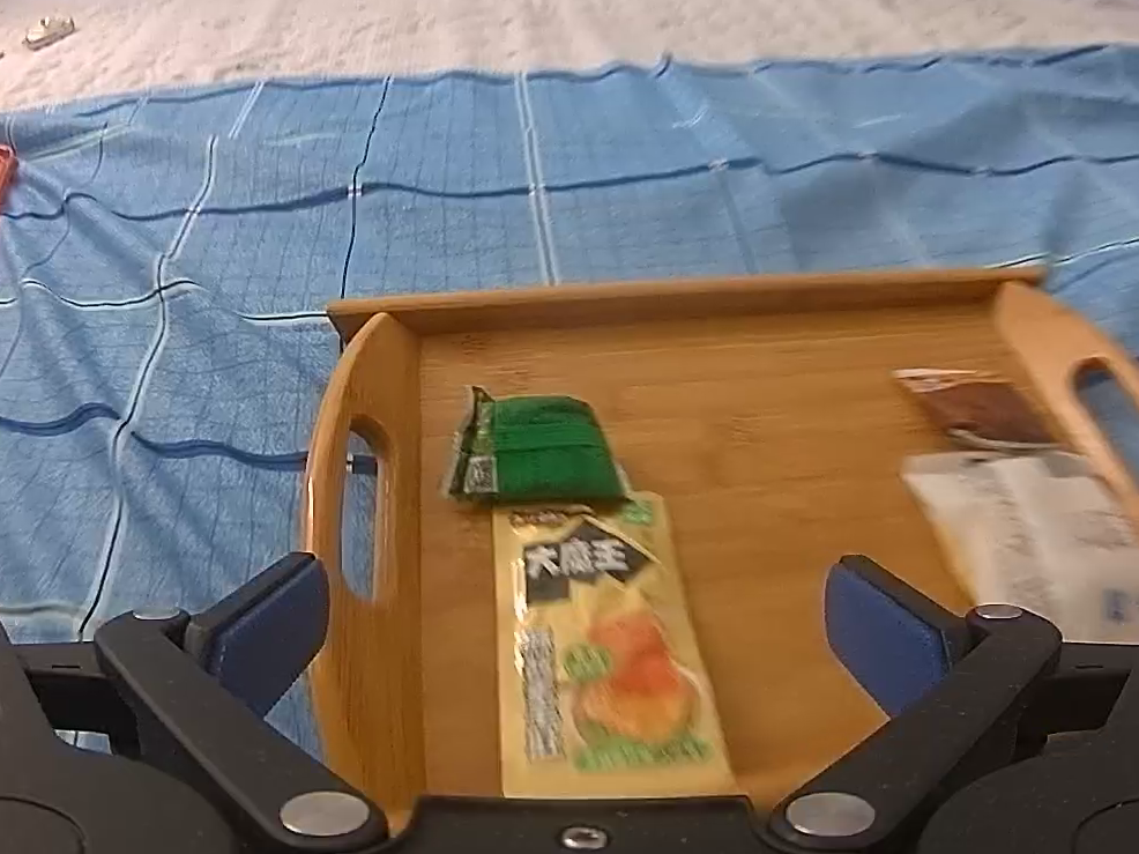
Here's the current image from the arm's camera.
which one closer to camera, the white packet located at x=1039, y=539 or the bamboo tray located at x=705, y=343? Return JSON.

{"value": "white packet"}

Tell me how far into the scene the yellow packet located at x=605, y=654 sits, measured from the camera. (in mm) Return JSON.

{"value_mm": 264}

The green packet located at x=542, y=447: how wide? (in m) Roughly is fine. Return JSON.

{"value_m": 0.04}

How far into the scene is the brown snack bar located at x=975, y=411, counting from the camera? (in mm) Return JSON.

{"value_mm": 343}

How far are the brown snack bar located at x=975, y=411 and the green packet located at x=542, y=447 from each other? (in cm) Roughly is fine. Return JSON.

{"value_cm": 18}

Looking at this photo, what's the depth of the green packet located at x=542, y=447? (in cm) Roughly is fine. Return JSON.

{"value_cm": 32}

